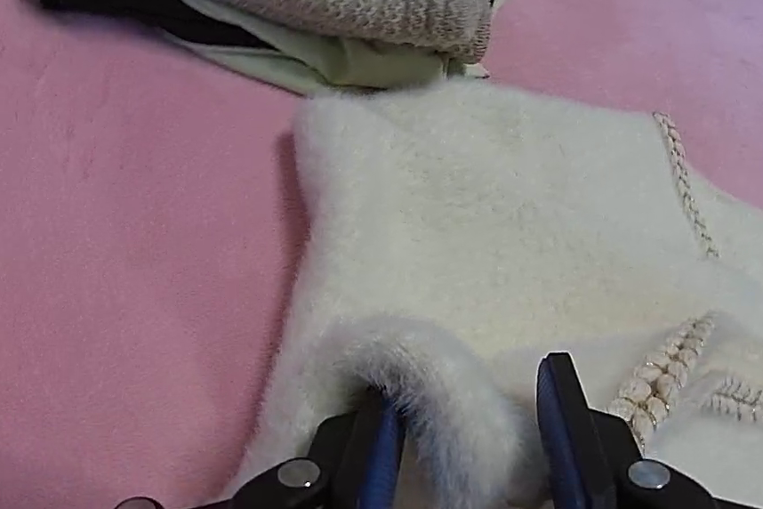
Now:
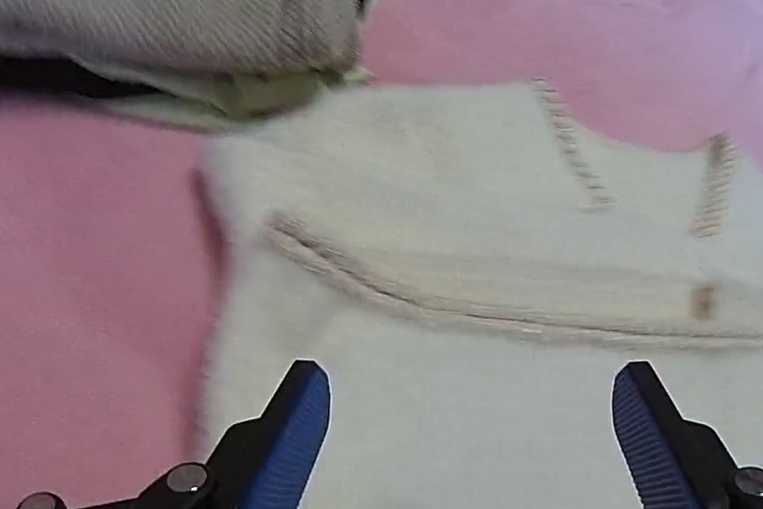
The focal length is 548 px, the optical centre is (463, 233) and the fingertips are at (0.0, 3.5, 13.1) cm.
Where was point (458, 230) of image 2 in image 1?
[570, 250]
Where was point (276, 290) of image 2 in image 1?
[366, 274]
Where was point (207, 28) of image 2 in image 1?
out of view
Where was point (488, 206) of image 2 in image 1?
[603, 232]
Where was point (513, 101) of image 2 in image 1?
[635, 131]
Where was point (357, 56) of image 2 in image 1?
[482, 47]
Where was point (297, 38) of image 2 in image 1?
[426, 9]
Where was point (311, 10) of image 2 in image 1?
out of view
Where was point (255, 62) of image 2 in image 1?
[374, 27]
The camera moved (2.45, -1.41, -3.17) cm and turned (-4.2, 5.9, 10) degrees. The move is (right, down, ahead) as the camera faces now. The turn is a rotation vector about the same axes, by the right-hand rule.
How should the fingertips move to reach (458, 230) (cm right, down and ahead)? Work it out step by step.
Same point in image 1: (570, 250)
Lens distortion: small
Corrected for the turn = (570, 250) rotated by (4.2, -5.9, -10) degrees = (511, 196)
Disparity in x = 511 - 458 = 53 px
Pixels from centre = 511 - 463 = 48 px
Depth = (focal length * move right - pixels from centre * move ahead) / disparity = (548 * 2.45 - 48 * (-3.17)) / 53 = (1342.6 - (-152.16)) / 53 = 1494.76 / 53 = 28.2 cm
Right of the camera = (x - centre x) * depth / focal length = (458 - 463) * 28.2 / 548 = -0.3 cm
Down from the camera = (y - centre y) * depth / focal length = (230 - 233) * 28.2 / 548 = -0.2 cm
From the fingertips = (right, down, depth) - fingertips = (-0.3, -0.2, 28.2) - (0.0, 3.5, 13.1) = (-0.3, -3.7, 15.1) cm
If I closed now, would that point be between the fingertips? no
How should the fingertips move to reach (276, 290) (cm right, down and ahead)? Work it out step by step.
Same point in image 1: (366, 274)
Lens distortion: too large to triangulate
Depth: about 23.0 cm
Right of the camera: about -8.2 cm
Down from the camera: about 2.5 cm
From the fingertips = (right, down, depth) - fingertips = (-8.2, 2.5, 23.0) - (0.0, 3.5, 13.1) = (-8.2, -1.0, 9.9) cm
If I closed now, would that point be between the fingertips? no
